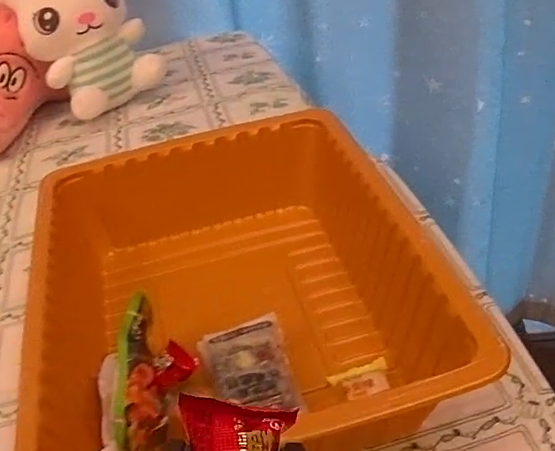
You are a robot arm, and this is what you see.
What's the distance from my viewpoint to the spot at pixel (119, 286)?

Along the camera's viewing axis, the spot at pixel (119, 286) is 42.4 cm out.

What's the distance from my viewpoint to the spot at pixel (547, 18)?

Along the camera's viewing axis, the spot at pixel (547, 18) is 88.3 cm out.

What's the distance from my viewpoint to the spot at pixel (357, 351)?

Along the camera's viewing axis, the spot at pixel (357, 351) is 35.2 cm out.

